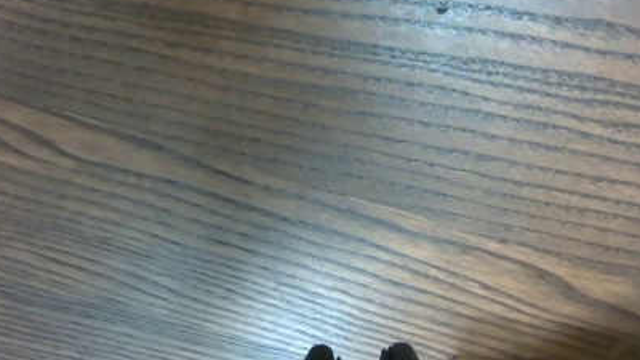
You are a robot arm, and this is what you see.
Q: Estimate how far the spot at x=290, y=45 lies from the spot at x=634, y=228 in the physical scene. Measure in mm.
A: My estimate is 146mm.
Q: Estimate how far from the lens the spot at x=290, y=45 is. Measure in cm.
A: Its depth is about 17.0cm.
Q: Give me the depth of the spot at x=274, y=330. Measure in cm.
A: About 21.1cm.
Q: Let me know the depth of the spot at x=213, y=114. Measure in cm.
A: Looks like 17.8cm.
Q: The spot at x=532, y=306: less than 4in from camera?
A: no
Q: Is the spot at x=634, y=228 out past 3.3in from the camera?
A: yes
